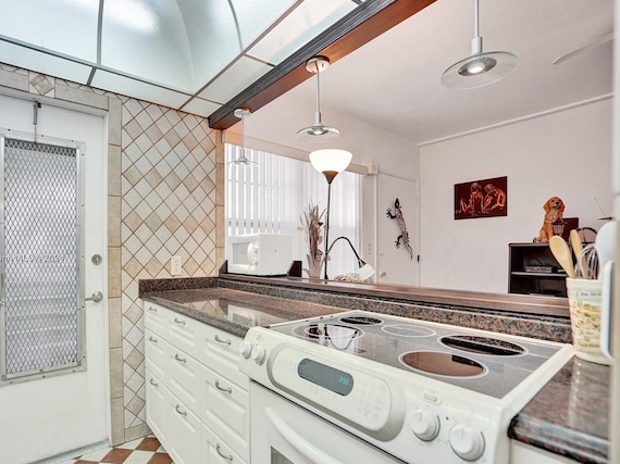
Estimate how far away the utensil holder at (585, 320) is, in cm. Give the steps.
Edge pixels: (583, 278), (592, 362)
True size ≈ 20.6 cm
Apparent size = √((592 − 583)² + (362 − 278)²) = 84 px
Focal length ≈ 330 px
Depth = focal length × true size ÷ apparent size = 330 × 20.6 ÷ 84 = 80.9 cm
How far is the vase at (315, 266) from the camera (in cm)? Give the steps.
Edge pixels: (310, 255), (310, 278)
True size ≈ 19.2 cm
Apparent size = 278 − 255 = 23 px
Depth = focal length × true size ÷ apparent size = 330 × 19.2 ÷ 23 = 275.5 cm
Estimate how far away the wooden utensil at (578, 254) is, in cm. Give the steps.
Edge pixels: (573, 230), (583, 278)
True size ≈ 13.0 cm
Apparent size = √((583 − 573)² + (278 − 230)²) = 49 px
Depth = focal length × true size ÷ apparent size = 330 × 13.0 ÷ 49 = 87.6 cm
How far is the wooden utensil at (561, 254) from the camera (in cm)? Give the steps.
Edge pixels: (552, 236), (574, 278)
True size ≈ 12.9 cm
Apparent size = √((574 − 552)² + (278 − 236)²) = 47 px
Depth = focal length × true size ÷ apparent size = 330 × 12.9 ÷ 47 = 90.6 cm
